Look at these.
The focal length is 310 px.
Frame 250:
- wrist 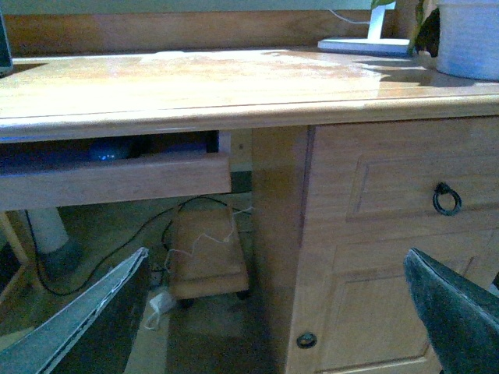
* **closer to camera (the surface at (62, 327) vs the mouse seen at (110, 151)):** the surface at (62, 327)
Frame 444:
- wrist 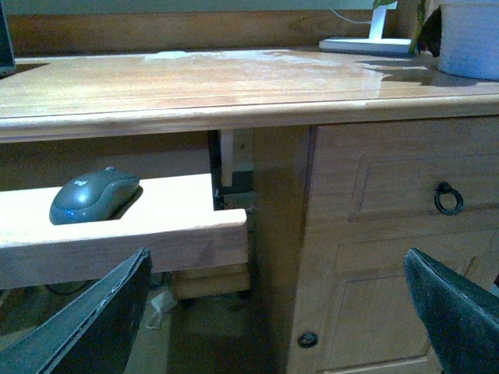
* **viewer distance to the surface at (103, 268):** 22.7 cm
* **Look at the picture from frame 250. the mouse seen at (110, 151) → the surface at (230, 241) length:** 92.3 cm
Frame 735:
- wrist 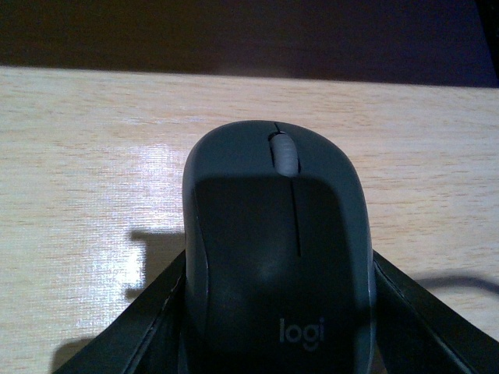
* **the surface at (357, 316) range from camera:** 7.7 cm
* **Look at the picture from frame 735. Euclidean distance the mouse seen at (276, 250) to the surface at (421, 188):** 8.3 cm
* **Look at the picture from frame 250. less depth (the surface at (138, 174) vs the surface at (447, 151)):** the surface at (138, 174)
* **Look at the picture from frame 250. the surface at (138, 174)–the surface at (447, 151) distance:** 39.6 cm
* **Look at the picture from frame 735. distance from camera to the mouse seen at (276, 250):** 7.9 cm
